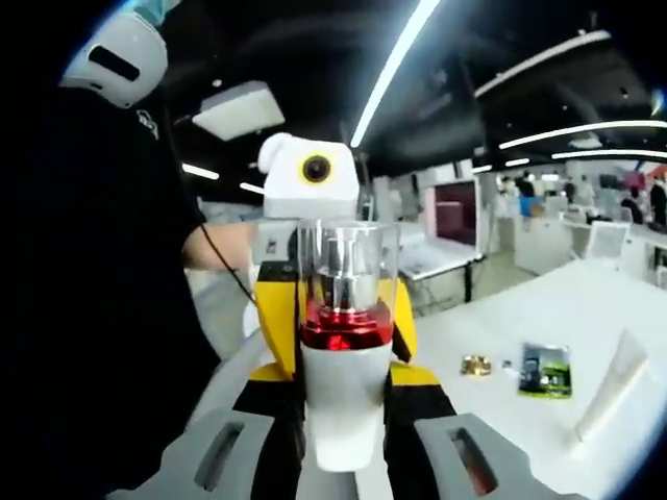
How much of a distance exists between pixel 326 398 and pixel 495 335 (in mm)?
505

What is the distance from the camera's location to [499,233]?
115.93 inches

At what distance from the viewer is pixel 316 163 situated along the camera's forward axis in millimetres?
153

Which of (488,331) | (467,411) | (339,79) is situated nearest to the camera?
(467,411)

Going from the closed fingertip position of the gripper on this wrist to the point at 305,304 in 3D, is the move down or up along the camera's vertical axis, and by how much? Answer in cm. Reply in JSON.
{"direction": "up", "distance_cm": 3.9}

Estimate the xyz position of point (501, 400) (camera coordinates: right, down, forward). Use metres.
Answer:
(0.257, 0.231, 0.242)

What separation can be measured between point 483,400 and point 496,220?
11.716ft

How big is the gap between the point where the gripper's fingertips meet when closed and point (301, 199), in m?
0.115

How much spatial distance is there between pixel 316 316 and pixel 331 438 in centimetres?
6.8

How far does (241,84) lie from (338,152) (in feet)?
8.879

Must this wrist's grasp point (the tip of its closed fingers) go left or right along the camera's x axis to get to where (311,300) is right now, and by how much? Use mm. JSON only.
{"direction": "left", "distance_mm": 24}

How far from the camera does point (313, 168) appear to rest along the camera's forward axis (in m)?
0.154

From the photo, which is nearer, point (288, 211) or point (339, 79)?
point (288, 211)

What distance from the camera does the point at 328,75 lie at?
1.916 meters

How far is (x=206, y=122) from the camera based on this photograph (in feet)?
6.329

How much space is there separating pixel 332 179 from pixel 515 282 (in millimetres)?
2757

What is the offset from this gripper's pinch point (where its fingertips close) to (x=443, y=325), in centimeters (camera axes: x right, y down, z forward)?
(24.5, 11.5, 40.0)

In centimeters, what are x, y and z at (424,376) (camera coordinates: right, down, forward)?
(3.6, 5.3, 8.8)

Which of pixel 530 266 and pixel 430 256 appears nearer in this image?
pixel 430 256

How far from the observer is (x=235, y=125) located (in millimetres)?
2273

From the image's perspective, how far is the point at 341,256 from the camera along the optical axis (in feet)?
0.251

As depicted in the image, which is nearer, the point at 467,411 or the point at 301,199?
the point at 301,199

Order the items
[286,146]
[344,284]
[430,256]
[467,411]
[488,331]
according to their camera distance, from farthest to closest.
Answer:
[430,256] > [488,331] > [467,411] > [286,146] > [344,284]

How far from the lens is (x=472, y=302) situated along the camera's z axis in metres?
0.601

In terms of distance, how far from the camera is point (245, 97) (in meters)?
1.740

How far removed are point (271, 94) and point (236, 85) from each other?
1.511ft

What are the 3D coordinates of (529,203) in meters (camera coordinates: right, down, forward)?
(2.397, -0.750, 2.075)
